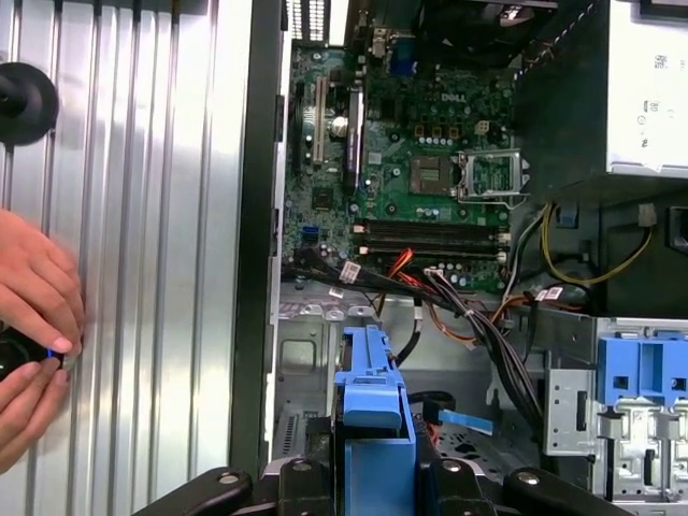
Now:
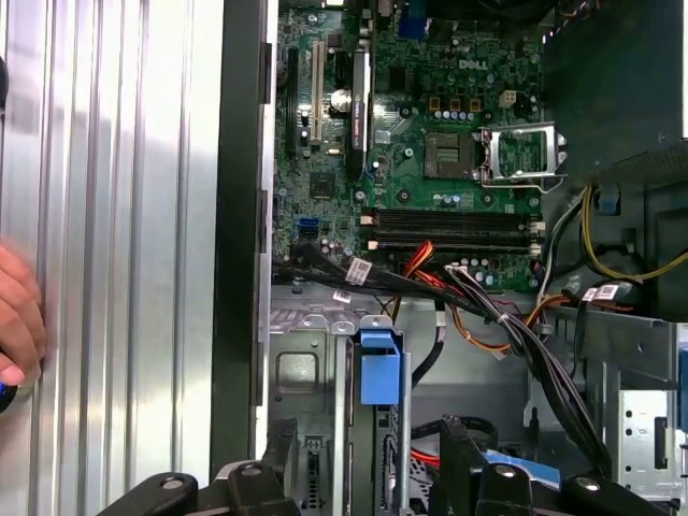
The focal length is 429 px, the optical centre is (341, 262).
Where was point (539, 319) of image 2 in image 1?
[503, 316]
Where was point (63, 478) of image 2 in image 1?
[98, 442]
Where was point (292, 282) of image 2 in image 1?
[295, 279]
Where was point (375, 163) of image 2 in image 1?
[367, 181]
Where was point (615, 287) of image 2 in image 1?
[560, 289]
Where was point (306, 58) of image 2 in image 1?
[311, 90]
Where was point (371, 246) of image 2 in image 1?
[362, 251]
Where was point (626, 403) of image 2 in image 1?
[555, 379]
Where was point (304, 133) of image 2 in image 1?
[308, 154]
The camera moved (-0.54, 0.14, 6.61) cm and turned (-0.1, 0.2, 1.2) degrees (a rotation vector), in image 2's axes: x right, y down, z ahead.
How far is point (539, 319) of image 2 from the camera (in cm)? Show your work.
Same point in image 1: (503, 316)
Lens distortion: small
With the camera's turn undone = (503, 316) rotated by (0.1, -0.2, -1.2) degrees = (502, 312)
Disparity in x = 502 - 539 = -37 px
Pixels from centre = 502 - 341 = 161 px
Depth = (focal length × move right - pixels from centre × move ahead) / disparity = (429 × (-0.54) - 161 × 6.61) / (-37) = (-231.66 - 1064.21) / (-37) = -1295.87 / (-37) = 35.0 cm
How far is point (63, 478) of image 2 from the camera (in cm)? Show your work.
Same point in image 1: (98, 442)
Lens distortion: small
With the camera's turn undone = (98, 442) rotated by (0.1, -0.2, -1.2) degrees = (100, 447)
Disparity in x = 100 - 63 = 37 px
Pixels from centre = 100 - 341 = -241 px
Depth = (focal length × move right - pixels from centre × move ahead) / disparity = (429 × (-0.54) - (-241) × 6.61) / 37 = (-231.66 - (-1593.01)) / 37 = 1361.35 / 37 = 36.8 cm
